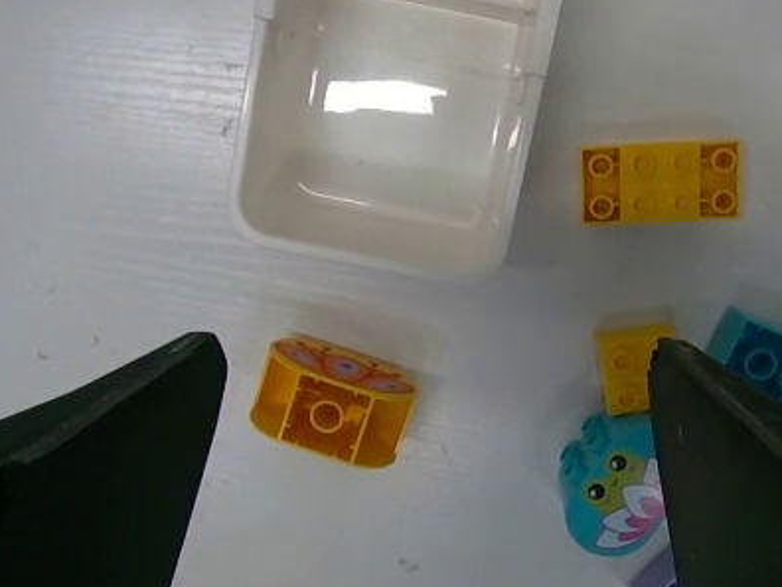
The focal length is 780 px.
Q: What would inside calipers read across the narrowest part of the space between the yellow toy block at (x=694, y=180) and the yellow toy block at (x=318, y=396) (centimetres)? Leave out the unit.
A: 9.3
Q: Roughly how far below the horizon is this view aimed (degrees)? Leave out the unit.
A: 76
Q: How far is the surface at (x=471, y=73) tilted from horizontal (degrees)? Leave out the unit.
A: 1
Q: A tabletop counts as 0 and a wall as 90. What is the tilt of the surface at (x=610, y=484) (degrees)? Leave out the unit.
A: 2
